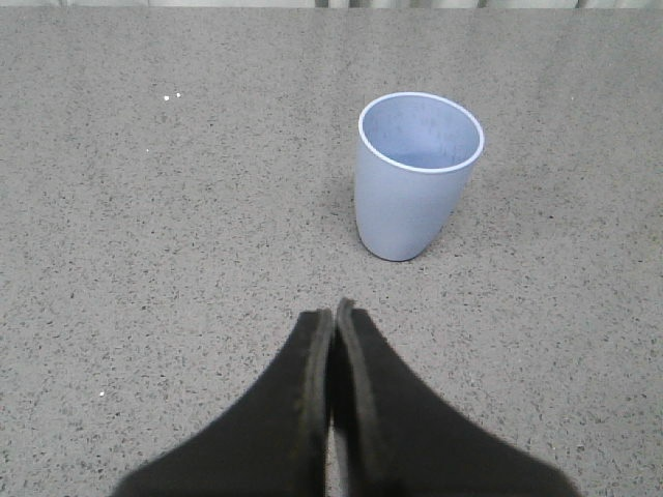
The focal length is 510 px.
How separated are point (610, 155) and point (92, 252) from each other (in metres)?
0.456

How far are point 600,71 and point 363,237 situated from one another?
0.392m

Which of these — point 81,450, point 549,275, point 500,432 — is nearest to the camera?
point 81,450

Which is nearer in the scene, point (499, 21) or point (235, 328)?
point (235, 328)

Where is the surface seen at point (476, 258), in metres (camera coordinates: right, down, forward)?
(0.110, 0.025, 0.389)

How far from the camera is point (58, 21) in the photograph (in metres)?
0.564

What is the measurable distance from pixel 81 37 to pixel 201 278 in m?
0.350

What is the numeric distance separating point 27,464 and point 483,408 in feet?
0.847

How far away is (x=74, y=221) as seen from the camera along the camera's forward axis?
0.382 m

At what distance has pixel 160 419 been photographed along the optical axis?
0.960 ft

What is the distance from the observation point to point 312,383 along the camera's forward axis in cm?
8.5

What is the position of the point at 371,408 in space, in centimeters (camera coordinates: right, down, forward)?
(0.6, 2.7, 7.6)

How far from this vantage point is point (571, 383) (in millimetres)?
327

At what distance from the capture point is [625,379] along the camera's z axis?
1.091ft

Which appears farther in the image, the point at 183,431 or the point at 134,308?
the point at 134,308

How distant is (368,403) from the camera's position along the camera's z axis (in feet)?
0.255

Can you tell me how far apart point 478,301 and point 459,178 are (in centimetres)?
10.4

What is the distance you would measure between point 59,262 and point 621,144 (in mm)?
500

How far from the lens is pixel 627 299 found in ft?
1.226

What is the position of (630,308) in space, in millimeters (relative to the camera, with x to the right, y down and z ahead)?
(215, 59, 369)

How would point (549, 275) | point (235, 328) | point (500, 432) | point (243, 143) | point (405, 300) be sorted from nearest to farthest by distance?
point (500, 432), point (235, 328), point (405, 300), point (549, 275), point (243, 143)

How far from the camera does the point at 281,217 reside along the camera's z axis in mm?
401

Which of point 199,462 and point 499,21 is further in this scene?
point 499,21
